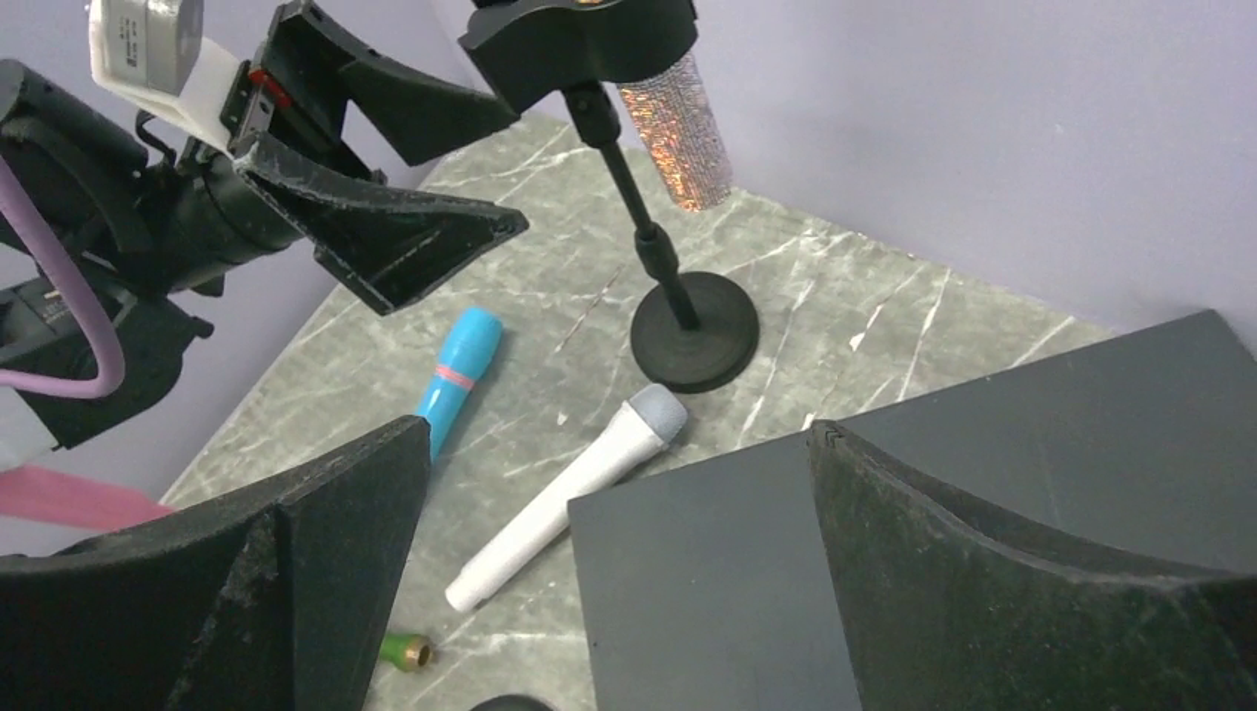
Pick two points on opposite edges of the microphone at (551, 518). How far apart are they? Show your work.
True size ≈ 23.3 cm
Edge pixels: (459, 611), (673, 397)
Apparent size = sqrt((673 - 459)^2 + (611 - 397)^2) = 303 px
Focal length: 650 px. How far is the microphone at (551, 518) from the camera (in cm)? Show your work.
Depth = focal length * true size / apparent size = 650 * 23.3 / 303 = 50.0 cm
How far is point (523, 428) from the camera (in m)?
0.565
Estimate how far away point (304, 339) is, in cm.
68.6
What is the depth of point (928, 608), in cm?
8.6
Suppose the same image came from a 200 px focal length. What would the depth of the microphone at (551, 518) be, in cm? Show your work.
Depth = focal length * true size / apparent size = 200 * 23.3 / 303 = 15.4 cm
